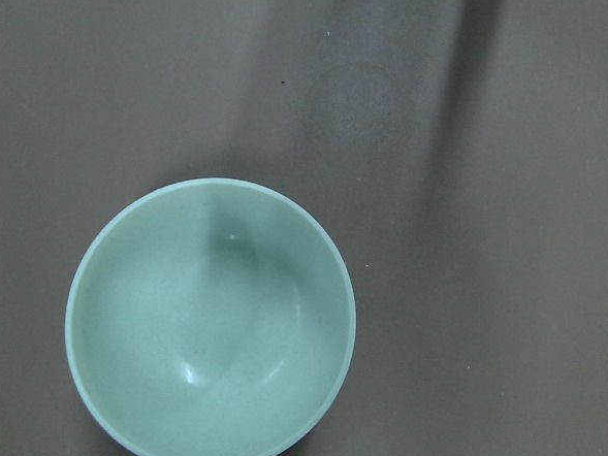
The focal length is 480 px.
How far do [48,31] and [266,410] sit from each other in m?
0.27

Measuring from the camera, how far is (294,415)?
0.23 m

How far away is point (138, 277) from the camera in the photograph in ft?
0.85

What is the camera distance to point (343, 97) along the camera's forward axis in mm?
297

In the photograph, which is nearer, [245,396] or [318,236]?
[318,236]

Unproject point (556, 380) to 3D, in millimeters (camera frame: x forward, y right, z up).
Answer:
(275, 146, -88)

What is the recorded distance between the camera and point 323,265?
0.24 meters

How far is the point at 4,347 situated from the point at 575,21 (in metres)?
0.40

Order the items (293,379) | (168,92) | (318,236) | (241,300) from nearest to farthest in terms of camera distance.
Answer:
(318,236), (293,379), (241,300), (168,92)

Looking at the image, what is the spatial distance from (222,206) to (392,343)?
0.12 metres

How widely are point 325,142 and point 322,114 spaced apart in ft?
0.06

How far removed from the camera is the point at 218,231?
0.889 feet

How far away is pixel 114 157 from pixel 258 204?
106mm

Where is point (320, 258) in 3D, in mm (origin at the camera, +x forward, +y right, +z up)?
(241, 8, -15)

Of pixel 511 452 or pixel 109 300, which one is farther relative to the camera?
pixel 511 452

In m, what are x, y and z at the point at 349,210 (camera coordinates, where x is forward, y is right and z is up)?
(0.287, 0.027, 0.010)

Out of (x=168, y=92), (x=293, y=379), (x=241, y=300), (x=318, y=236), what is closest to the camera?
(x=318, y=236)

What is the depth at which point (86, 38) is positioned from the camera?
0.30m

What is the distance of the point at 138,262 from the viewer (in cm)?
25.6

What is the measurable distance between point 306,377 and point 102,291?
0.11m

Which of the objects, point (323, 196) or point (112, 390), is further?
point (323, 196)

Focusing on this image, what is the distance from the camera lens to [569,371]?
0.905 feet

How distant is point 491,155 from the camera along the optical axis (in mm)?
293
